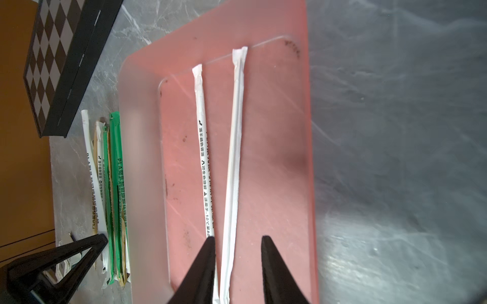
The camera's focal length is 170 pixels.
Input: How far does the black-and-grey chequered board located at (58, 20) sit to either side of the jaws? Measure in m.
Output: left: 0.283
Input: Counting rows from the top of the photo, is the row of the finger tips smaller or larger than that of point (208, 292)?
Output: smaller
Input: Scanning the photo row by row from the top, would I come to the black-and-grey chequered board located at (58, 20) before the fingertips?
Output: yes
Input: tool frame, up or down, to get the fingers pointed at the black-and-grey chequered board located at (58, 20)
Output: up
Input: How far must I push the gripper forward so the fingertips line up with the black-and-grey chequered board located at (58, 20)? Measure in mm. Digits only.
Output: 254
